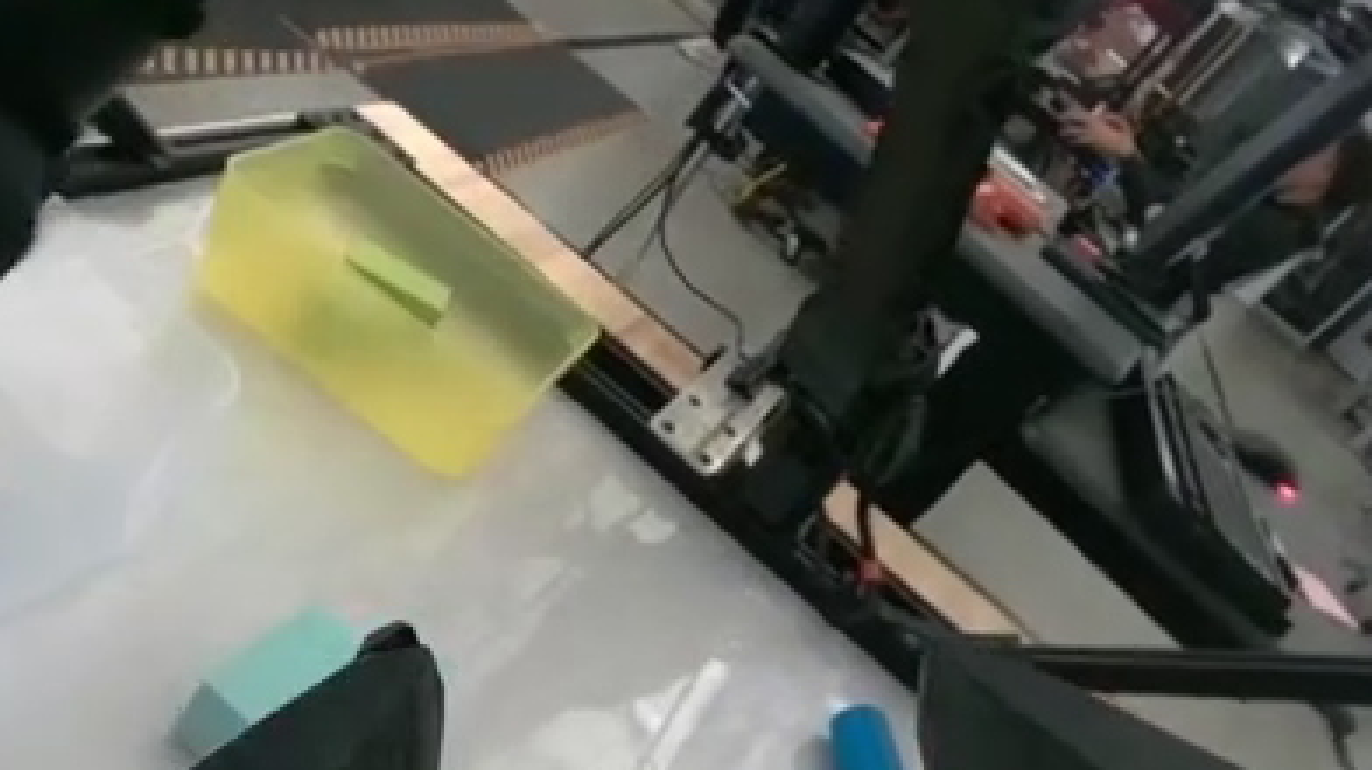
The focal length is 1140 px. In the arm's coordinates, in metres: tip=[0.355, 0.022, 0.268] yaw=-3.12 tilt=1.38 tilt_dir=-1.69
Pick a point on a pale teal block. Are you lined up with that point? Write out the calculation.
Pale teal block: pixel (313, 642)
Where the gripper would land if lowered straight down: below the image
Offset right in the image ≈ 0.021 m
Offset up in the image ≈ 0.224 m
Image right, in the arm's axes = (cos(yaw), sin(yaw)) = (cos(-3.12), sin(-3.12)) = (-1.000, -0.022)
Image up, in the arm's axes = (-sin(yaw), cos(yaw)) = (0.022, -1.000)
Move = offset right × image right + offset up × image up = 0.021 × (-1.000, -0.022) + 0.224 × (0.022, -1.000) = (-0.016, -0.224) m
Goal = tip + move = (0.355, 0.022) + (-0.016, -0.224) = (0.339, -0.202) m
Length of the move = √((-0.016)² + (-0.224)²) = 0.225 m
Lined up (within 0.02 m)? 0.225 ≥ 0.02, so no
